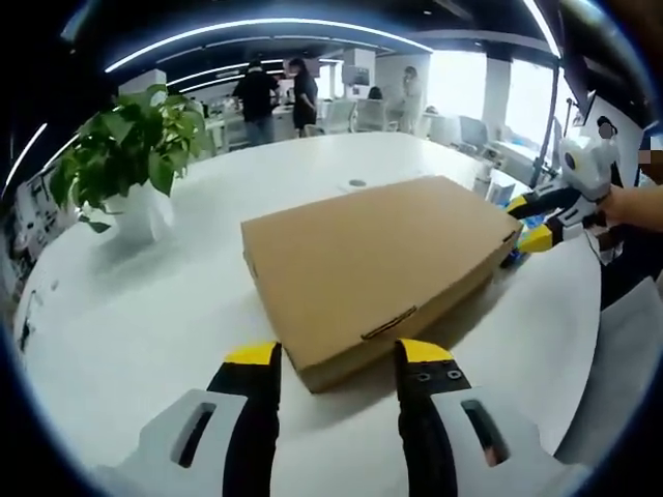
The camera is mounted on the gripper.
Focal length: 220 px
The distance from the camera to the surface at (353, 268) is 0.15 meters.
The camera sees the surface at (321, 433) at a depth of 0.13 meters.
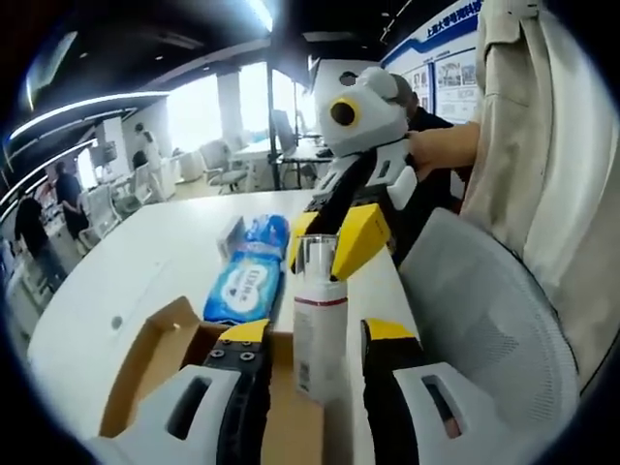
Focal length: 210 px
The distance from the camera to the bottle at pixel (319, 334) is 0.11 meters.
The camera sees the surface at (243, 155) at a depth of 2.12 meters.
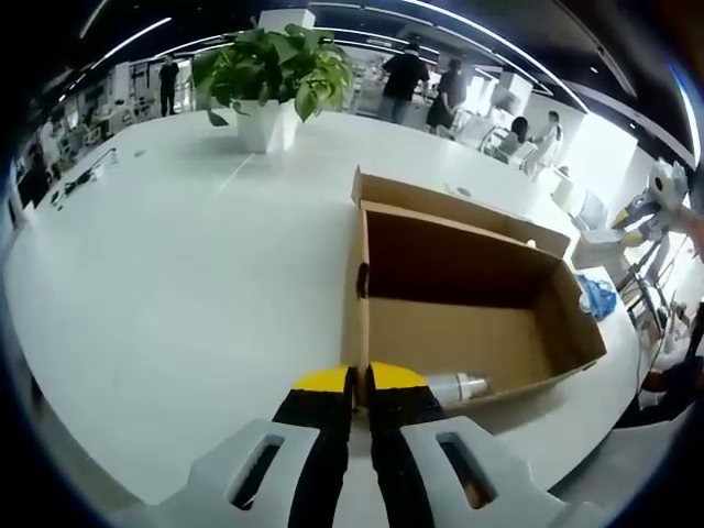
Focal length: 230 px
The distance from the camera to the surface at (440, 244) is 0.21 meters.
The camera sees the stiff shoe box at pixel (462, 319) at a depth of 0.25 meters.
